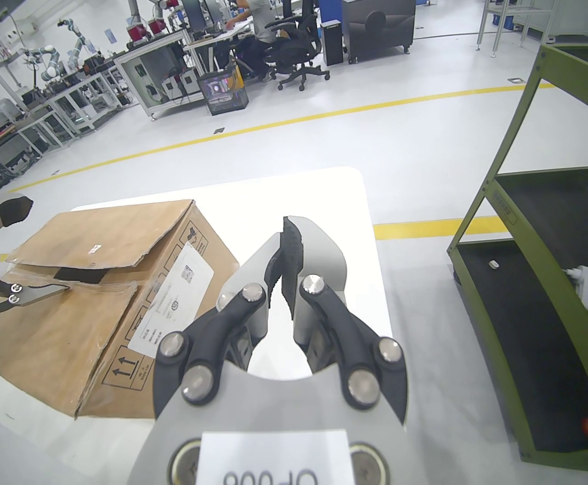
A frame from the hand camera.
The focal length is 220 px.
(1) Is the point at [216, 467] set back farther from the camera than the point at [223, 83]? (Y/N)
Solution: N.
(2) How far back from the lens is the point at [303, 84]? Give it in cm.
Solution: 247 centimeters.
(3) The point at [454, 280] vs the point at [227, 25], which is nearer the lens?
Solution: The point at [454, 280].
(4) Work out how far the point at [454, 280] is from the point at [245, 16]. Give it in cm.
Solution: 365 centimeters.
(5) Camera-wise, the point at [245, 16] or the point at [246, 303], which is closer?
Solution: The point at [246, 303].
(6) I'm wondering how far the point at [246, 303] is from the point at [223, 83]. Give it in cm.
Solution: 304 centimeters.
